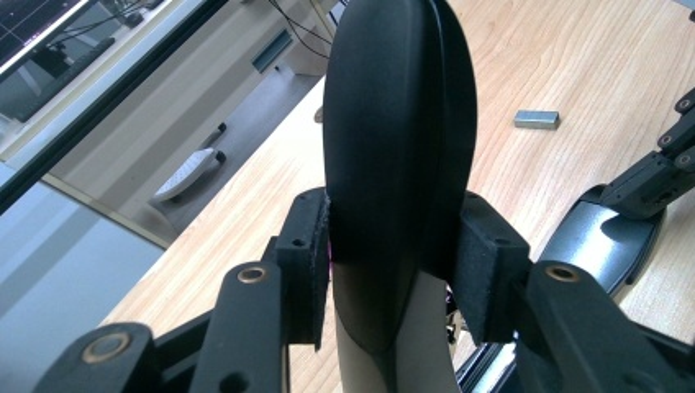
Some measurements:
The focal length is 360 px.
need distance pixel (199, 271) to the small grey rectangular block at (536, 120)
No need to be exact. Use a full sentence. Measured point to point, pixel (199, 271) and the small grey rectangular block at (536, 120) are 41 centimeters apart.
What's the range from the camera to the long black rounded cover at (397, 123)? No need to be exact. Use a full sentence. Looking through the camera, the long black rounded cover at (397, 123) is about 7 centimeters away.
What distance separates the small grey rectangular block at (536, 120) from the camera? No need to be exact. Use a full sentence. The estimated depth of the small grey rectangular block at (536, 120) from the camera is 31 centimeters.
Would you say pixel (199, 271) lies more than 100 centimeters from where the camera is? Nope
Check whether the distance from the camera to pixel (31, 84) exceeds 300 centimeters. Nope
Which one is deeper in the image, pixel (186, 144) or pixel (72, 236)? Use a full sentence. Between pixel (186, 144) and pixel (72, 236), the one that lies farther from the camera is pixel (186, 144).
